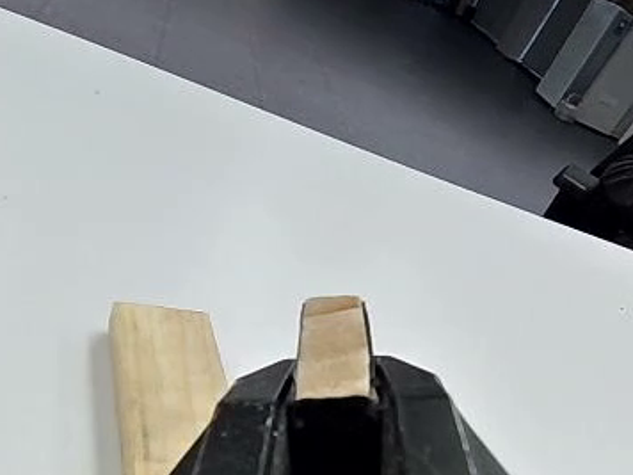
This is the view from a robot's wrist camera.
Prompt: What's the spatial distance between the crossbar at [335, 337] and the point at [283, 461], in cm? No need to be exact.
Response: 2 centimeters

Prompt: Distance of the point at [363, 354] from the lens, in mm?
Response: 79 millimeters

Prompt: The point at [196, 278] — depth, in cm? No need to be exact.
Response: 27 centimeters

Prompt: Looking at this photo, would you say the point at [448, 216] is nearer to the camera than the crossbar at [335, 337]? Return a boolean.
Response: false

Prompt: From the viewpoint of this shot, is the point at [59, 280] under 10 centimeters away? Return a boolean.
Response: false

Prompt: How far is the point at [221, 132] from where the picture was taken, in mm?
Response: 409 millimeters

